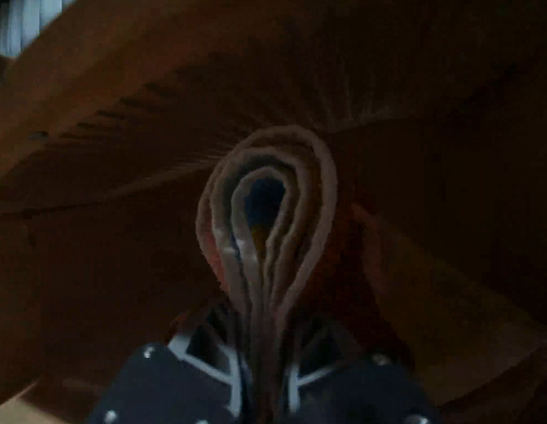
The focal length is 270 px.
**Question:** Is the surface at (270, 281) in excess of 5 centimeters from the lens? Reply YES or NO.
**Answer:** YES

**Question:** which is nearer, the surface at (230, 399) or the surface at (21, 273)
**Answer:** surface at (230, 399)

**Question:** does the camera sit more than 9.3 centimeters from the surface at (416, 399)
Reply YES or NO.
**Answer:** NO

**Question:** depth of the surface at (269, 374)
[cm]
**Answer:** 8.4

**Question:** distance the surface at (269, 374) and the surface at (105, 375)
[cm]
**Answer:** 18.4

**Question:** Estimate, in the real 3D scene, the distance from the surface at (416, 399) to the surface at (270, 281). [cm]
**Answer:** 5.5

